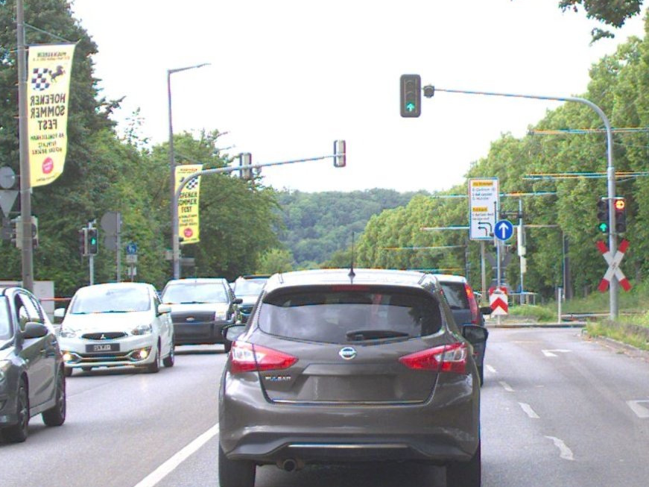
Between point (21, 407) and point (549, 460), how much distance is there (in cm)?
603

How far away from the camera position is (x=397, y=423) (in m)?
16.1

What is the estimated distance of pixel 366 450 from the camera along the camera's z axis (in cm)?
1617

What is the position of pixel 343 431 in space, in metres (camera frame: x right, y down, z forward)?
(0.12, 1.18, 16.18)

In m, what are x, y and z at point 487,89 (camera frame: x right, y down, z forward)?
(3.94, -3.68, 61.65)

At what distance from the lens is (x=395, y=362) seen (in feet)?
53.5

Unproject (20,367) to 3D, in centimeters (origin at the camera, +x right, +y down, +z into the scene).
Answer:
(-287, 116, 2420)

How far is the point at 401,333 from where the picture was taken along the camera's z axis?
16451 mm

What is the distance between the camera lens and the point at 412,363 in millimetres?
16275

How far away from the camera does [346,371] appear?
16.3 m

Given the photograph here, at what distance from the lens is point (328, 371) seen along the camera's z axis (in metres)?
16.3

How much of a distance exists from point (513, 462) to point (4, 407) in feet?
19.5

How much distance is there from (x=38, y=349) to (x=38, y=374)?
43 cm

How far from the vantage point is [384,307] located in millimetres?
16714

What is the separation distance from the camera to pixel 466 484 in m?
16.7
